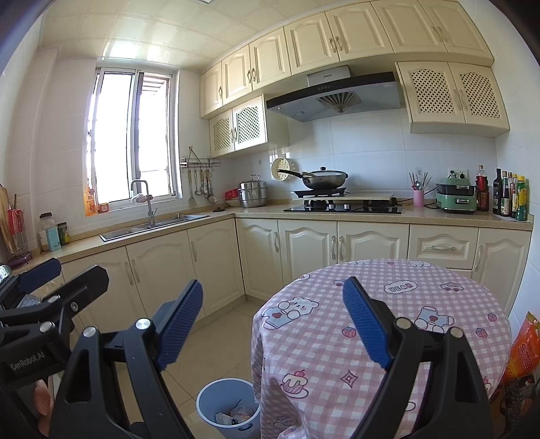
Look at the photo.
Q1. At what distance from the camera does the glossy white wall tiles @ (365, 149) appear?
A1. 143.5 centimeters.

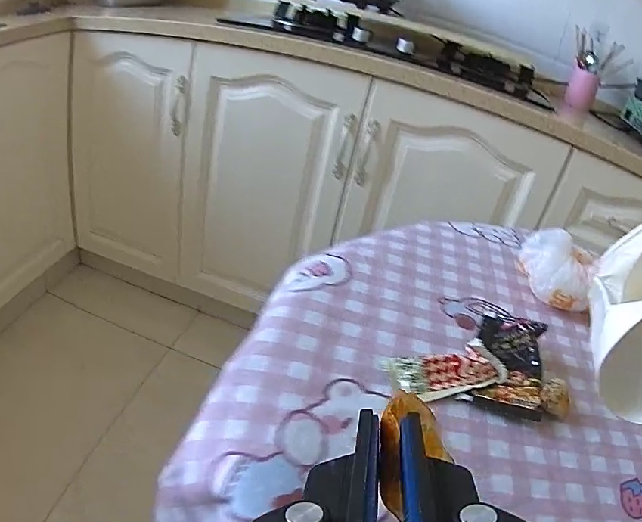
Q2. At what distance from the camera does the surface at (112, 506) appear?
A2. 79.7 centimeters.

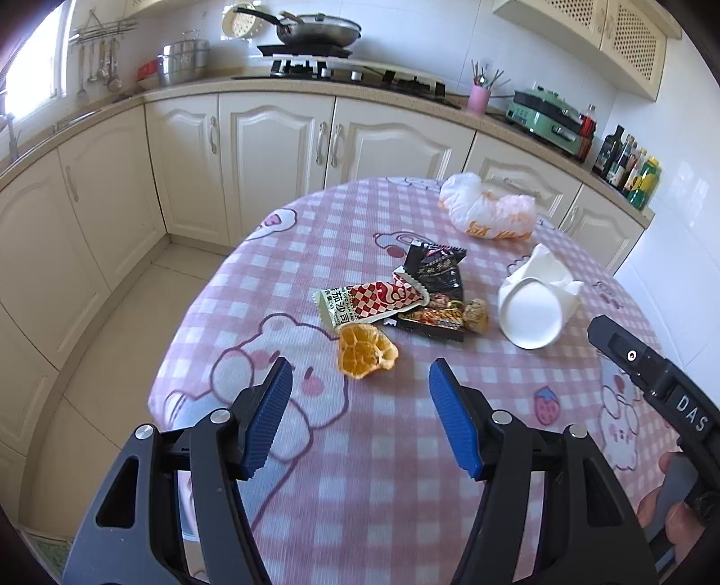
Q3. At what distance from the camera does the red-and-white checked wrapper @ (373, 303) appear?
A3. 18.4 centimeters.

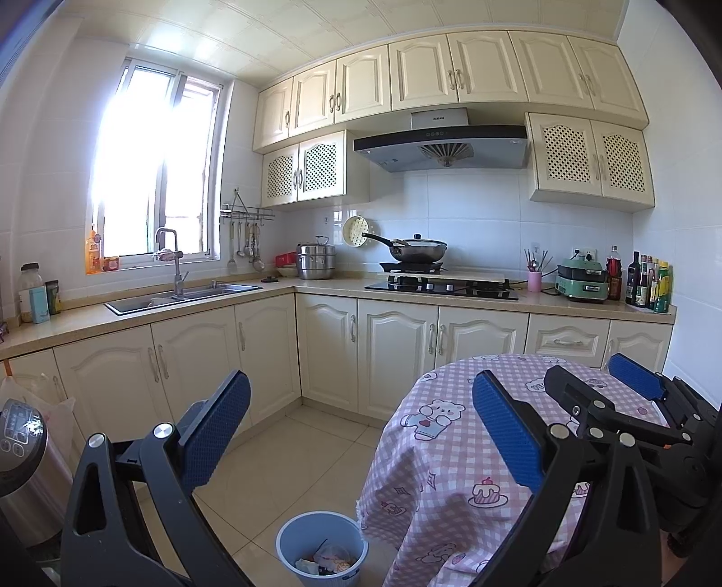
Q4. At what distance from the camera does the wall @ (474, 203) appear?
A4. 157.2 centimeters.

